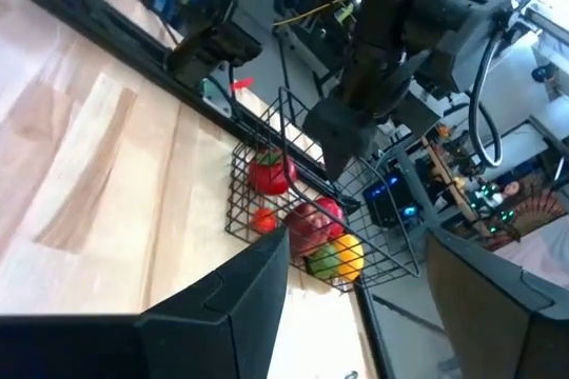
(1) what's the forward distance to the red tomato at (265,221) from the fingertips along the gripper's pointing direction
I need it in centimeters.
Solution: Approx. 33.3 cm
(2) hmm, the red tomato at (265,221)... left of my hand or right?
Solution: Left
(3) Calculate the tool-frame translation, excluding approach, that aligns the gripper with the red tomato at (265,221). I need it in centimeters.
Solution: Left 10.5 cm, down 15.8 cm
